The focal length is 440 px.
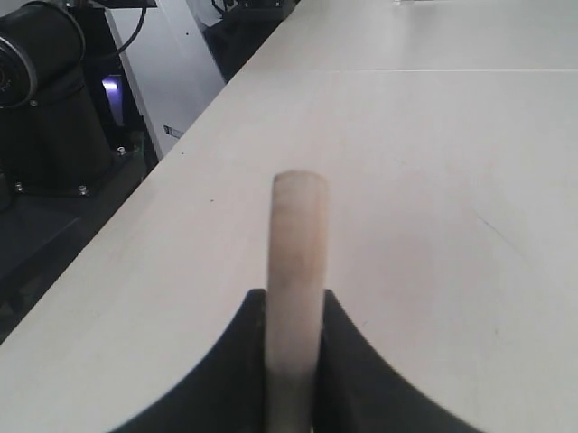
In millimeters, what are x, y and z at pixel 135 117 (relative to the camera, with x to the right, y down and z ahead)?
(-506, -269, 1487)

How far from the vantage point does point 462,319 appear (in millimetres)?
306

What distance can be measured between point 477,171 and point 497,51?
1.199 feet

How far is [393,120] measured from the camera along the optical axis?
0.555m

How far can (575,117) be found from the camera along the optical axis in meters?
0.522

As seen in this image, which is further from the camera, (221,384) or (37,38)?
(37,38)

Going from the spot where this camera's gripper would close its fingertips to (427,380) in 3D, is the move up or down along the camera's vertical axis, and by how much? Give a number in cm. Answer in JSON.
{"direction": "down", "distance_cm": 7.9}

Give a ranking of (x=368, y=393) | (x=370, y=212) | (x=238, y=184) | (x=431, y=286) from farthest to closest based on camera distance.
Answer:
(x=238, y=184), (x=370, y=212), (x=431, y=286), (x=368, y=393)

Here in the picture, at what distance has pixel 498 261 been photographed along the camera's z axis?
348 mm

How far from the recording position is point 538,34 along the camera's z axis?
764 mm

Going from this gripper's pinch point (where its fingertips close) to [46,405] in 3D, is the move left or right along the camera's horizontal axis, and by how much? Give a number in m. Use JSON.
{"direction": "left", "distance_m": 0.149}

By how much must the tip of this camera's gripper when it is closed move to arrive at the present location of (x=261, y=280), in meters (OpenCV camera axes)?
(-0.020, 0.033, 0.230)

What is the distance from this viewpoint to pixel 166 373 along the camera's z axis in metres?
0.290

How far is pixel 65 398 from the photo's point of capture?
0.927 feet

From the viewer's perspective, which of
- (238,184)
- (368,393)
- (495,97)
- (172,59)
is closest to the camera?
(368,393)

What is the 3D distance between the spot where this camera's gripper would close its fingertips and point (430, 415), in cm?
5.8

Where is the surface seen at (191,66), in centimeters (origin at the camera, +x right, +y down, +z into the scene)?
(-26.7, -37.1, 125.3)

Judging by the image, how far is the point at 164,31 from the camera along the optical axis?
1215 millimetres

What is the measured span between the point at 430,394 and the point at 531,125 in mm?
374

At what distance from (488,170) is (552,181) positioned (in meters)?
0.056

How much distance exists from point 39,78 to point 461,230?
1.199ft

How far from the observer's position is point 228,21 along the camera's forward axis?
1.124m

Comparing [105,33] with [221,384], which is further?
[105,33]

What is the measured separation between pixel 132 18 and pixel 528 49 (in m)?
0.980

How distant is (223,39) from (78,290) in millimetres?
985

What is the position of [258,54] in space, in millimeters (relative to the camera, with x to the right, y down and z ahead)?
(-52, -260, 807)

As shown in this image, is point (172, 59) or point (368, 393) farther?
point (172, 59)
